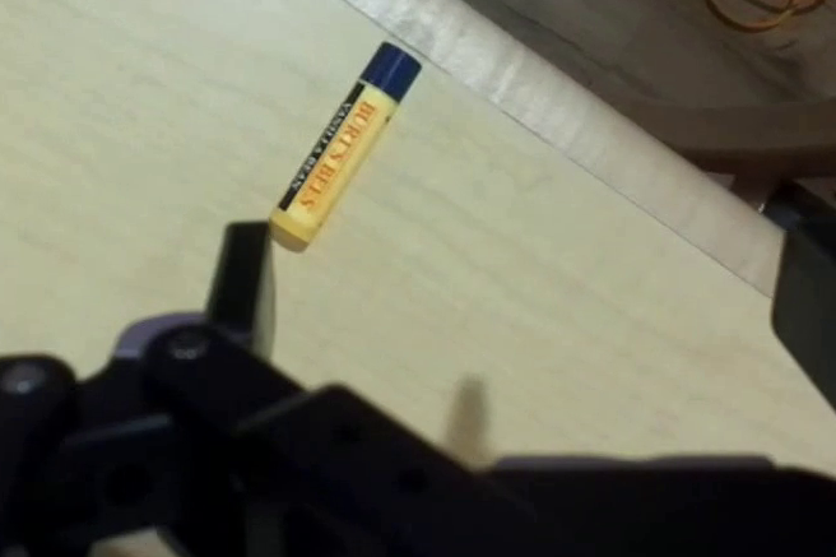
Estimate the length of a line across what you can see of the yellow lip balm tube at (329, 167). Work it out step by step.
Real span ≈ 7.4 cm
Edge pixels: (282, 241), (404, 51)
Span in pixels = √((404 - 282)² + (241 - 51)²) = 226 px
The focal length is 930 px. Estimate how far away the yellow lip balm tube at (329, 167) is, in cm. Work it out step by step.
Distance from the camera = focal length · real span / span in pixels = 930 · 7.4 / 226 = 30.5 cm
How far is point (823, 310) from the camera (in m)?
0.144
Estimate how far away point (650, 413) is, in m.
0.332
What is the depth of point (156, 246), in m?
0.307
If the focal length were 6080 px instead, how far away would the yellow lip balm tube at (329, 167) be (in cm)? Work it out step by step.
Distance from the camera = focal length · real span / span in pixels = 6080 · 7.4 / 226 = 199.1 cm
